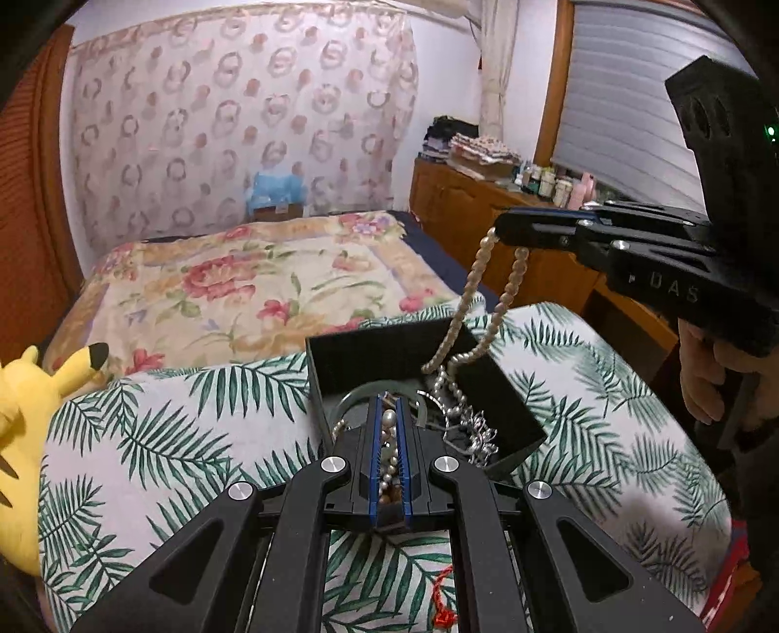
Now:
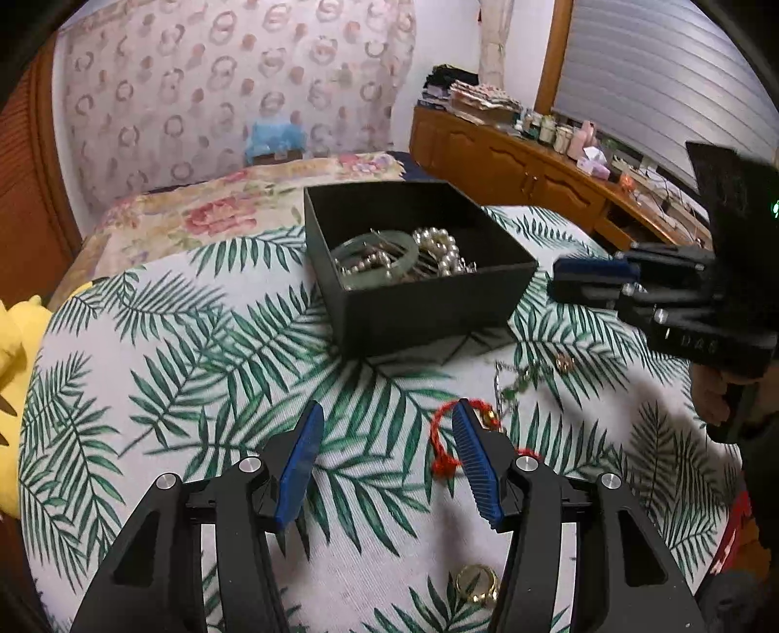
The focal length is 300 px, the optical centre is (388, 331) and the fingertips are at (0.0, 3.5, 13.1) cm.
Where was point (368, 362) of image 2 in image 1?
[378, 532]
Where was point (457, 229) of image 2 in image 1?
[467, 370]
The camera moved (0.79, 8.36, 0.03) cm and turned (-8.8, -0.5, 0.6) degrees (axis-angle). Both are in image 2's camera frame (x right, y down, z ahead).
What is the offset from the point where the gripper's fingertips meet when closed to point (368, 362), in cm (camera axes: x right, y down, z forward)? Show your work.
Same point in image 1: (378, 532)
Lens distortion: too large to triangulate
Depth ≈ 17.8 cm
Right of the camera = (x - centre x) × depth / focal length = (368 - 388) × 17.8 / 300 = -1.2 cm
Down from the camera = (y - centre y) × depth / focal length = (362 - 331) × 17.8 / 300 = 1.8 cm
From the fingertips = (right, down, depth) - fingertips = (-1.2, 1.8, 17.8) - (0.0, 3.5, 13.1) = (-1.2, -1.7, 4.7) cm
Is that point where the fingertips would close? no
